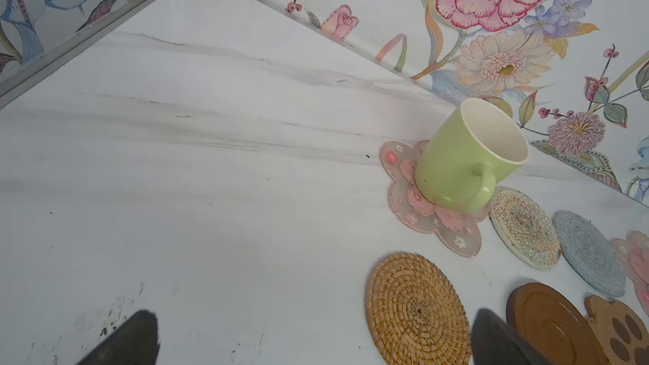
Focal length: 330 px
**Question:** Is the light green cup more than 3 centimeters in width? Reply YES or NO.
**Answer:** YES.

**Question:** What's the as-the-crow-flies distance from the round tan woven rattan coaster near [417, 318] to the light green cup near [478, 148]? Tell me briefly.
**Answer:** Somewhere around 15.7 centimeters.

